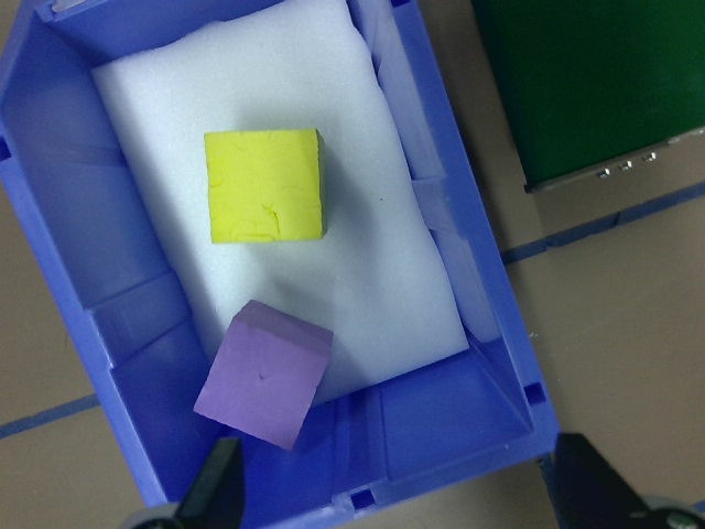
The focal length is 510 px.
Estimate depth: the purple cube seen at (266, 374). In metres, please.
0.285 m

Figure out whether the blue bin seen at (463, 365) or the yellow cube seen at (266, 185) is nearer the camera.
the yellow cube

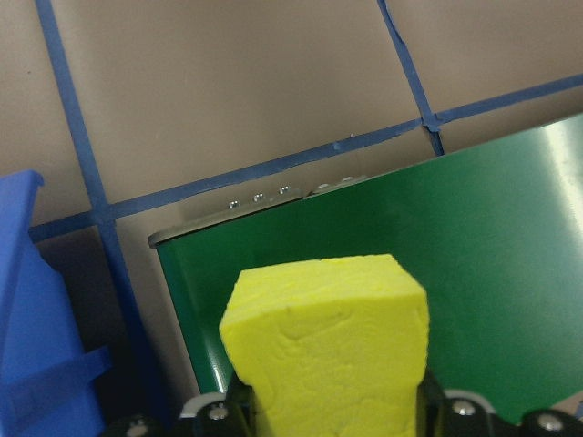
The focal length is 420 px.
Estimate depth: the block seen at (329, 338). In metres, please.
0.124 m

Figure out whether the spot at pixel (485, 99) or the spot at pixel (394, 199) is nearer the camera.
the spot at pixel (394, 199)

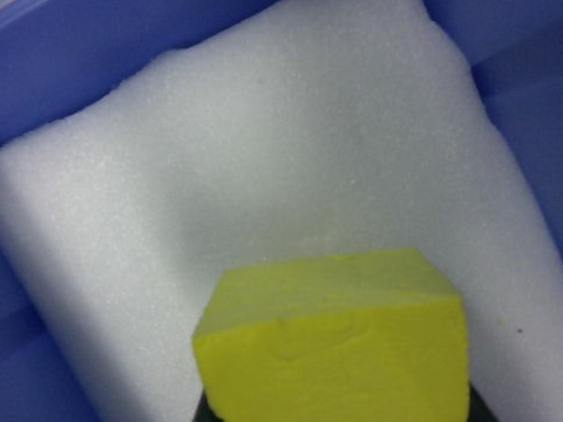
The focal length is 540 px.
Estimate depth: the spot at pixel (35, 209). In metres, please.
0.194 m

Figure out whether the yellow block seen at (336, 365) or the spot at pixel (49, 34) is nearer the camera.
the yellow block seen at (336, 365)

